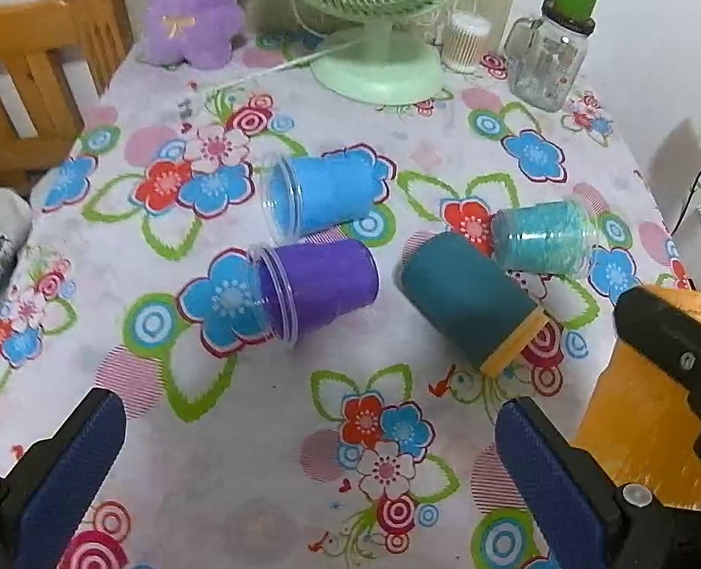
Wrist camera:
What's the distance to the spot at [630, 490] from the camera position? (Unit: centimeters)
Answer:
7.1 cm.
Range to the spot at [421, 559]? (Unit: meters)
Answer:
0.265 m.
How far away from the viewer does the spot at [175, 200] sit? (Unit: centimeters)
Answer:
39.8 cm.
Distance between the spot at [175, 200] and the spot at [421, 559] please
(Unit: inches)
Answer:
14.7 in.
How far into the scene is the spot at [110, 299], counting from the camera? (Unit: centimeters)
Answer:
33.8 cm.
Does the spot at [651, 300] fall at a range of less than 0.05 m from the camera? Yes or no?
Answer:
No.
